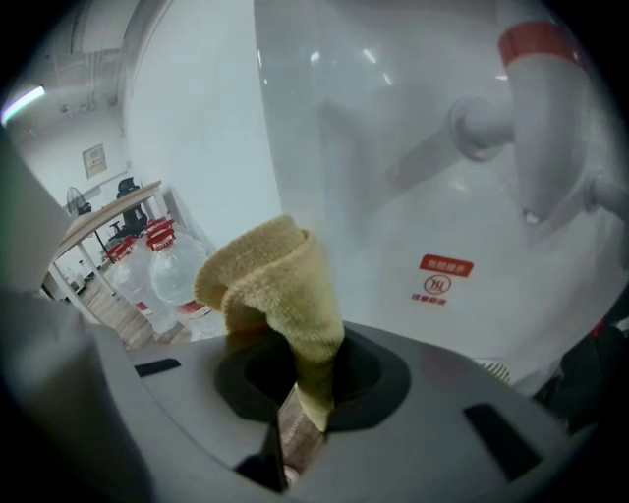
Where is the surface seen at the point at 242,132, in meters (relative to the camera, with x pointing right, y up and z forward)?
(-0.217, 0.339, 0.341)

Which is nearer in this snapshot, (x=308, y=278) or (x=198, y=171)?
(x=308, y=278)

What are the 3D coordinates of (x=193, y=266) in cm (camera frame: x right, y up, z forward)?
(-49.1, -7.1, 49.0)

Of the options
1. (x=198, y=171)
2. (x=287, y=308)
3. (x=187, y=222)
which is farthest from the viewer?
(x=187, y=222)

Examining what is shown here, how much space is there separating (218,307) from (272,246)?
0.057 metres

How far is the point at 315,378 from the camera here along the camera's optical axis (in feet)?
0.257

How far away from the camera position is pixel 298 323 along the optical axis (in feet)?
0.235

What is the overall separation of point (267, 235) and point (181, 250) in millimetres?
631

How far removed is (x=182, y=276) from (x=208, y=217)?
33.7cm

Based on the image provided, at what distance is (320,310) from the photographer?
0.250 feet

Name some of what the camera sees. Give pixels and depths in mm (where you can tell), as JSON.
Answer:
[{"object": "yellow cloth", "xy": [270, 285], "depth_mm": 69}, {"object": "red-topped tap", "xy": [535, 108]}, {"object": "water dispenser", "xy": [392, 196]}, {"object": "small red label", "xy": [439, 277]}]

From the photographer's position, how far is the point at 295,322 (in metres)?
0.071

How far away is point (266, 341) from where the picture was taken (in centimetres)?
7.1

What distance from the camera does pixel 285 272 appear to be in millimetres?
71

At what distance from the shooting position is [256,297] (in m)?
0.068

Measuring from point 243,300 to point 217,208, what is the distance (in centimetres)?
67.8

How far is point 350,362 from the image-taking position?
0.236 feet

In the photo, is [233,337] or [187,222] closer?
[233,337]
